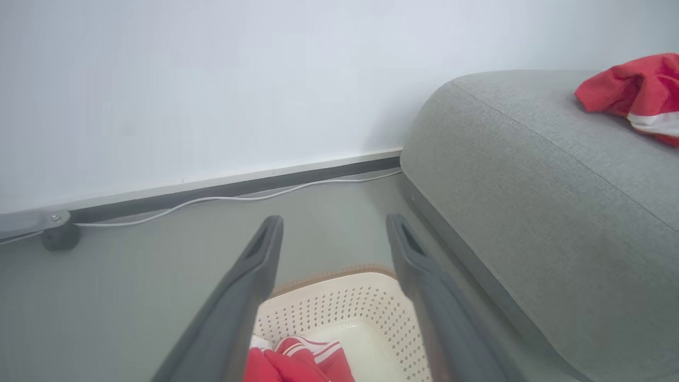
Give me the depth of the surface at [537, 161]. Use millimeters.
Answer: About 367 millimetres.
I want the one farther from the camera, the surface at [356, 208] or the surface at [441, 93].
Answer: The surface at [356, 208].
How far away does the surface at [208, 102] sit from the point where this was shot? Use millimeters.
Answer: About 508 millimetres.
